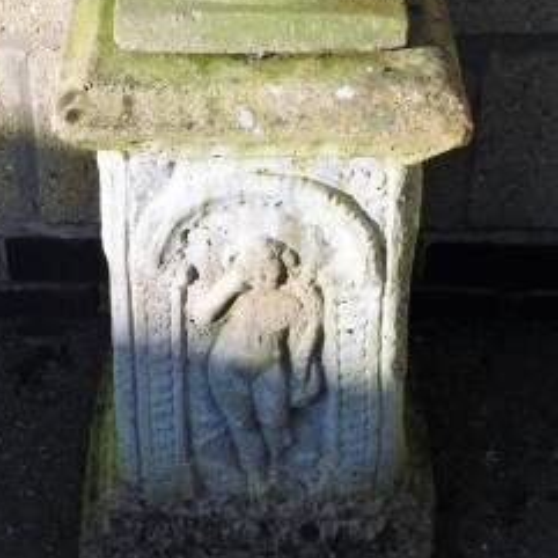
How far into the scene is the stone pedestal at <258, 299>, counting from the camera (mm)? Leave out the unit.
1624
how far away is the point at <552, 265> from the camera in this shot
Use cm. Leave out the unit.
203.1
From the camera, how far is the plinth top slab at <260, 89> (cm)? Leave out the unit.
153.1
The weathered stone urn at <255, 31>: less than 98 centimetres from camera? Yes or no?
no
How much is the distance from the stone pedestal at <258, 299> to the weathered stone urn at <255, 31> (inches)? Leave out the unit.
8.6
